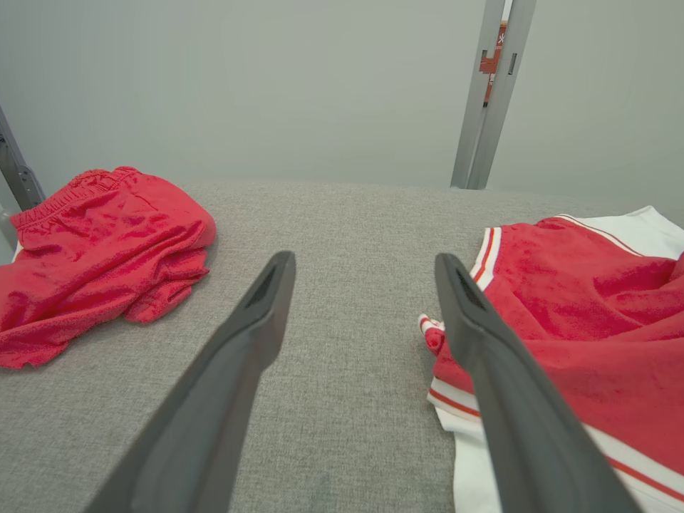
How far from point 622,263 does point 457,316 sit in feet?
0.827

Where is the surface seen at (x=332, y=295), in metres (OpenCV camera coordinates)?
(-0.007, 0.028, 0.253)

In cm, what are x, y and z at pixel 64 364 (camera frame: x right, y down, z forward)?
(-16.7, 6.5, 20.8)

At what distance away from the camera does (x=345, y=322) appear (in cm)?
23.3

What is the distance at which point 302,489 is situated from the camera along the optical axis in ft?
0.525

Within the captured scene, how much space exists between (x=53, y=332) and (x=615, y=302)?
1.198 feet

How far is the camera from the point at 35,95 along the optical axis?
2.204 ft

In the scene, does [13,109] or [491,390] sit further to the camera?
[13,109]

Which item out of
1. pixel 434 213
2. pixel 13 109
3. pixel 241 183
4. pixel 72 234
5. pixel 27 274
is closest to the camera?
pixel 27 274

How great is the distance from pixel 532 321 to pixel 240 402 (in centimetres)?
20.2

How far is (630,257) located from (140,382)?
35.3 centimetres

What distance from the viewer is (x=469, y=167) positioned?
2.284 feet

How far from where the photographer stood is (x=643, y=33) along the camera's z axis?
0.528m

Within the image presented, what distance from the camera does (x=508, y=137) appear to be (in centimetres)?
65.0

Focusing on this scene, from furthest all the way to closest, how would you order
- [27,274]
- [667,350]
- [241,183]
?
[241,183], [27,274], [667,350]

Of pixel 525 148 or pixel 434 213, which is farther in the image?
pixel 525 148

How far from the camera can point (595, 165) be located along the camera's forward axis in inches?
26.17

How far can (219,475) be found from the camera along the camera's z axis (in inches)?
2.53

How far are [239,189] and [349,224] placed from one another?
153mm

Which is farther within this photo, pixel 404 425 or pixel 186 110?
pixel 186 110

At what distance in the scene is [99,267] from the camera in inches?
8.82

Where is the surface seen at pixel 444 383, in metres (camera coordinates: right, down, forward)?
(0.052, 0.065, 0.177)

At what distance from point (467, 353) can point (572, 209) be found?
39.1cm
